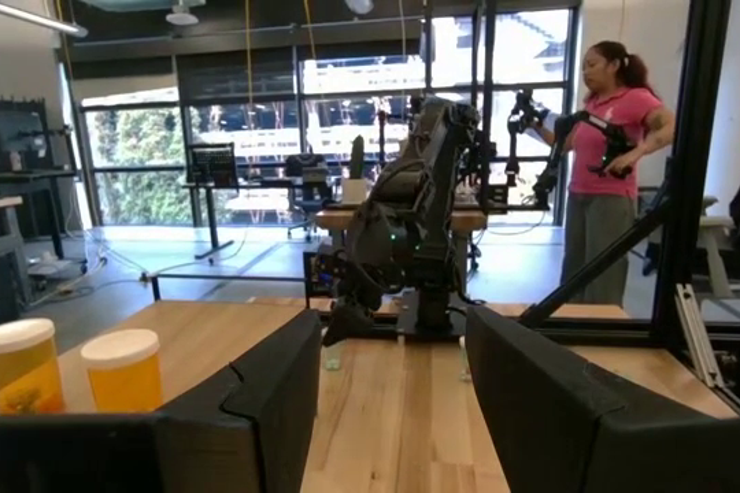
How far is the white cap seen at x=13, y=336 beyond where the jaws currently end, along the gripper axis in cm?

The forward distance from the fingertips along the tool axis to the white cap seen at x=13, y=336 is 16.7cm.

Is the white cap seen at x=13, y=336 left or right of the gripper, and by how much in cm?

Compared with the fingertips, the white cap seen at x=13, y=336 sits off to the side by 24.5cm to the left.

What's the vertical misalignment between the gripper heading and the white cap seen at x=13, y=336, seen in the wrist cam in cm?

To bring the jaws onto the white cap seen at x=13, y=336 vertically in the wrist view, the gripper should travel 10.4cm down.

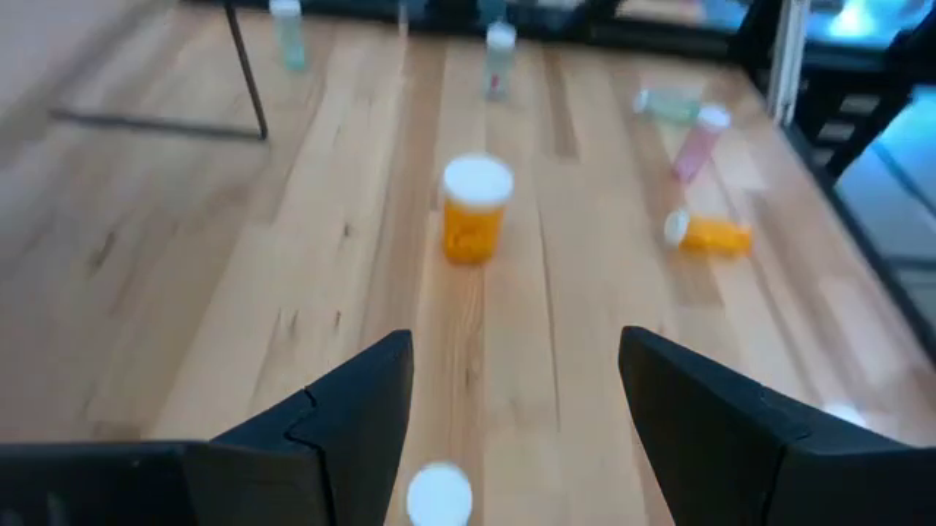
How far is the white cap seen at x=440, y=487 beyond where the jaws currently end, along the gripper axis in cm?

The forward distance from the fingertips along the tool axis to the white cap seen at x=440, y=487 is 5.2cm.

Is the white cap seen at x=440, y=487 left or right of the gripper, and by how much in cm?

Compared with the fingertips, the white cap seen at x=440, y=487 sits off to the side by 2.3cm to the left.

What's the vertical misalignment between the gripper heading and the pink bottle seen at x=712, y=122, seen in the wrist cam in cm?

To bring the jaws onto the pink bottle seen at x=712, y=122 vertically in the wrist view, the gripper should travel 3.6cm up.

